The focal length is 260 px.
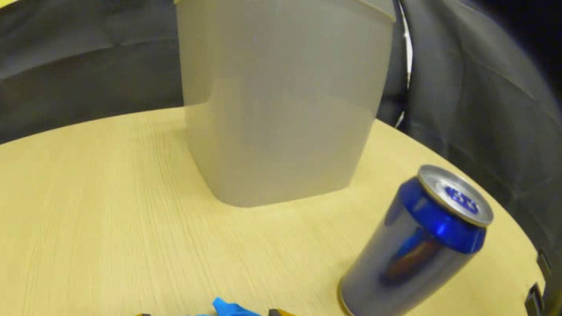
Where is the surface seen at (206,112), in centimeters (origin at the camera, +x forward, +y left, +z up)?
(23.8, 7.0, 5.3)

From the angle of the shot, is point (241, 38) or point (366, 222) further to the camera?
point (366, 222)

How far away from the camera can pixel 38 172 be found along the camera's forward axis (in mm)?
255

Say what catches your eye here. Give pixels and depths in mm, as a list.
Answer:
- bin (279, 81): 206 mm
- tabletop (43, 237): 155 mm
- can (415, 245): 125 mm

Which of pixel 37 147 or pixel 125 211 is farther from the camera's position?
pixel 37 147

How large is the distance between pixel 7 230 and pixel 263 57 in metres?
0.341

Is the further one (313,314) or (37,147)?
(37,147)

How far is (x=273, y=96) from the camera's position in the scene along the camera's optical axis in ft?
0.700

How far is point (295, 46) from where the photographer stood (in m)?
0.195

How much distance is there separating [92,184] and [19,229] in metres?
0.120

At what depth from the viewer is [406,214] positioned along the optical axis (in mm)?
132

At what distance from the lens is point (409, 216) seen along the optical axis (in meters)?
0.130

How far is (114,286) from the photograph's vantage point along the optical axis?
0.138 m

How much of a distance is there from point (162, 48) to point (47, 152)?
40.4cm

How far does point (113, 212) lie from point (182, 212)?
7.8 cm

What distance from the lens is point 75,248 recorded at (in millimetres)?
159

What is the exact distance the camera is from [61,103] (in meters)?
0.445

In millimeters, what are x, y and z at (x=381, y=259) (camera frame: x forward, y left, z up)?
(145, -71, -69)
